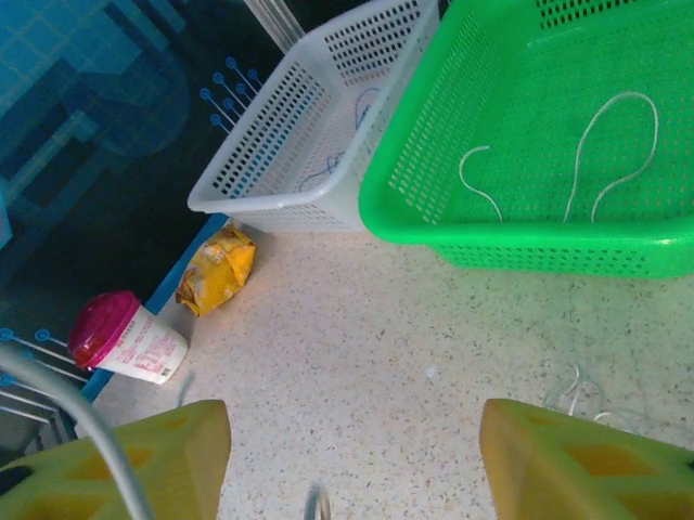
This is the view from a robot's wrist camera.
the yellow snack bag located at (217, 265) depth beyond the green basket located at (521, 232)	28 centimetres.
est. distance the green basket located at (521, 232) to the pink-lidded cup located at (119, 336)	42 centimetres.
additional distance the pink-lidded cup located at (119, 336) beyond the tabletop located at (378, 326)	7 centimetres.
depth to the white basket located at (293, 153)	63 centimetres.
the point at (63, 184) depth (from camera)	59 centimetres.
